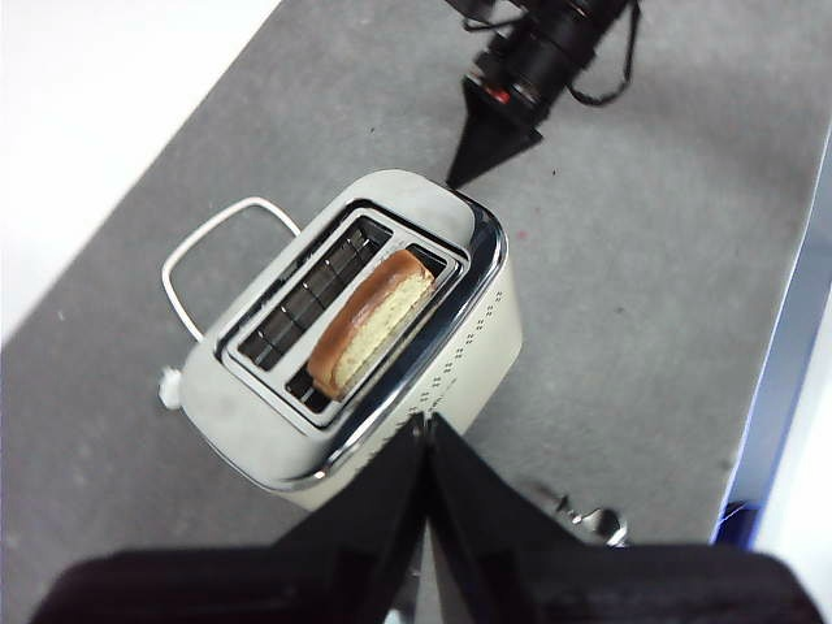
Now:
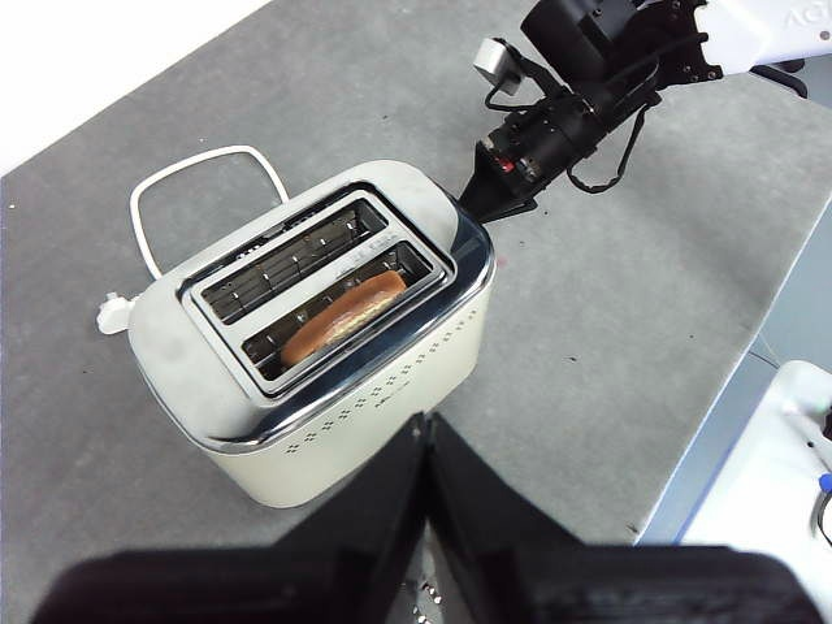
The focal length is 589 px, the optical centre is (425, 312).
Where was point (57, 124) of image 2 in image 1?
[80, 229]
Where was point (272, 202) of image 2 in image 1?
[289, 242]
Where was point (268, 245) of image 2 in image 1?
[287, 285]
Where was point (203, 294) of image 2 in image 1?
[239, 349]
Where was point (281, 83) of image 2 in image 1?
[268, 129]
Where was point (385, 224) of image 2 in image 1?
[390, 233]
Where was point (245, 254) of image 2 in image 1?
[268, 300]
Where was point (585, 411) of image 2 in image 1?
[646, 358]
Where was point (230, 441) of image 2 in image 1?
[298, 479]
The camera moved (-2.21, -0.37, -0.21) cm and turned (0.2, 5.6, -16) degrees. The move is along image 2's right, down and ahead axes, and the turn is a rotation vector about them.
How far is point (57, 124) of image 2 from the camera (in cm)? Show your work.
Same point in image 1: (80, 229)
Lens distortion: small
Without the rotation = (80, 229) rotated by (-0.2, -5.6, 16) degrees = (38, 120)
Parallax in x = 38 - 57 = -19 px
Pixels from centre = 38 - 425 = -387 px
Depth = (focal length × move right - pixels from centre × move ahead) / parallax = (589 × (-2.21) - (-387) × (-0.21)) / (-19) = (-1301.69 - 81.27) / (-19) = -1382.96 / (-19) = 72.8 cm
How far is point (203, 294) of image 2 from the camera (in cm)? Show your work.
Same point in image 1: (239, 349)
Lens distortion: small
Without the rotation = (239, 349) rotated by (-0.2, -5.6, 16) degrees = (171, 290)
Parallax in x = 171 - 203 = -32 px
Pixels from centre = 171 - 425 = -254 px
Depth = (focal length × move right - pixels from centre × move ahead) / parallax = (589 × (-2.21) - (-254) × (-0.21)) / (-32) = (-1301.69 - 53.34) / (-32) = -1355.03 / (-32) = 42.3 cm
